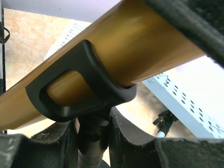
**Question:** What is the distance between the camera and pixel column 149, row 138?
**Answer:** 6.9 centimeters

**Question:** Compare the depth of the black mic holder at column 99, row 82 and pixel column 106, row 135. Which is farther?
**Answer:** pixel column 106, row 135

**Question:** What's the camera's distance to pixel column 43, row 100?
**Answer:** 6.8 centimeters

